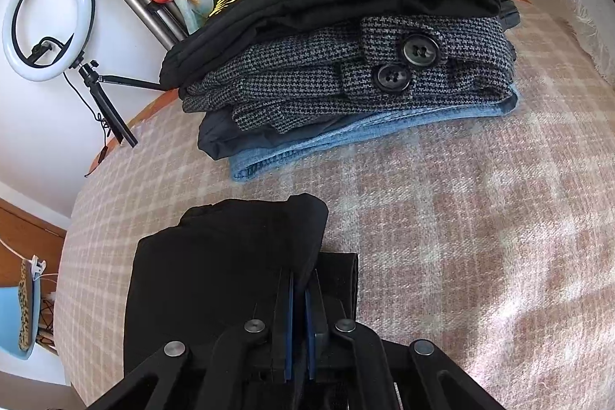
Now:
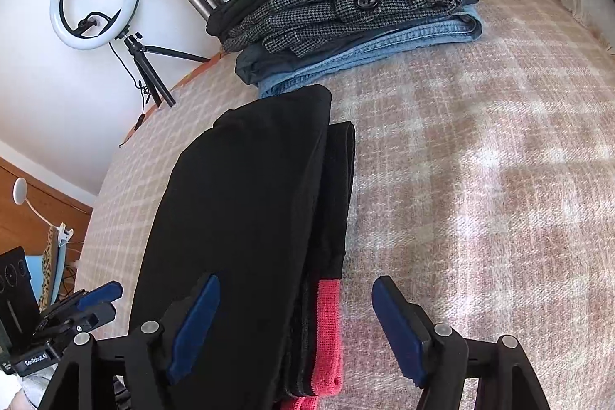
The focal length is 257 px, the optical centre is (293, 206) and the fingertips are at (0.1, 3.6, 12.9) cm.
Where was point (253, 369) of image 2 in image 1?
out of view
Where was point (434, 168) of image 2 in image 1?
[449, 322]
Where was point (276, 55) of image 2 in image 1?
[251, 130]
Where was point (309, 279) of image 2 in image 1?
out of view
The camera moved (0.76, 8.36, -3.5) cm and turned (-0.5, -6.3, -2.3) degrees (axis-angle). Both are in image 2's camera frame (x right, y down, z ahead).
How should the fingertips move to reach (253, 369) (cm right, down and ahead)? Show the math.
Match in image 1: out of view, so can't triangulate
Depth by eye ≈ 11.4 cm
Right of the camera ≈ -2.1 cm
Down from the camera ≈ 8.6 cm
Offset = (right, down, depth) - fingertips = (-2.1, 8.6, 11.4) - (0.1, 3.6, 12.9) = (-2.2, 5.0, -1.5) cm
Between the fingers? no
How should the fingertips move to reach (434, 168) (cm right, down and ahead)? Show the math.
Match in image 1: (449, 322)
Lens distortion: too large to triangulate
Depth by eye ≈ 13.2 cm
Right of the camera ≈ 8.2 cm
Down from the camera ≈ -2.2 cm
Offset = (right, down, depth) - fingertips = (8.2, -2.2, 13.2) - (0.1, 3.6, 12.9) = (8.1, -5.8, 0.3) cm
Between the fingers? no
